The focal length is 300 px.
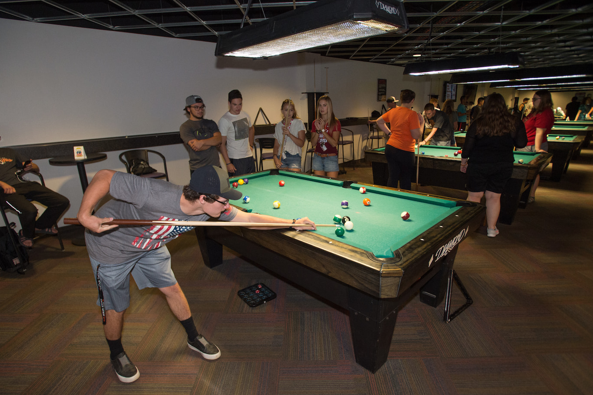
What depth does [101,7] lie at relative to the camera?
12.3 feet

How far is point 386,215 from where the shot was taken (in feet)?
6.75

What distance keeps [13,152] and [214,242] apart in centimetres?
260

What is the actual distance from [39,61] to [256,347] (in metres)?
4.38

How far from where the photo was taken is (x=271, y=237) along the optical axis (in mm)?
1810

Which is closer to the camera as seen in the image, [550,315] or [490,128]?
[550,315]

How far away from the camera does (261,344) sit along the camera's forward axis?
6.59 feet

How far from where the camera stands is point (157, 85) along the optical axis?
15.7ft

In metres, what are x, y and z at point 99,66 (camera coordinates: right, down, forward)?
(-2.73, -1.82, 4.27)

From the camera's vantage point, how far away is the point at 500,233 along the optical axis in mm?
3509

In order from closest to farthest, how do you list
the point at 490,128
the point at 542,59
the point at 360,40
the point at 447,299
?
the point at 447,299 < the point at 490,128 < the point at 360,40 < the point at 542,59

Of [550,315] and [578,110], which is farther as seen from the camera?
[578,110]

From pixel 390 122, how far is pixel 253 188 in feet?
6.96

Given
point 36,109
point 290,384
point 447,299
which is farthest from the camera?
point 36,109

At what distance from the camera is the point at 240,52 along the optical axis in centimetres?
250

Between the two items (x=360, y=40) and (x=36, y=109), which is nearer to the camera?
(x=36, y=109)

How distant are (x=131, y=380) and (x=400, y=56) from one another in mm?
8331

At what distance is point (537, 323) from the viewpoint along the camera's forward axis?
2.06 metres

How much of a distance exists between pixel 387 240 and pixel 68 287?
9.46 ft

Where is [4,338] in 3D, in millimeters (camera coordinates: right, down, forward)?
(-2074, 999, 2195)

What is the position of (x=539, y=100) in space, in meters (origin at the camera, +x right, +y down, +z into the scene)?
(3.45, -1.37, 4.10)

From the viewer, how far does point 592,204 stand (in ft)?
14.5

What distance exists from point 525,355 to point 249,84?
562 cm
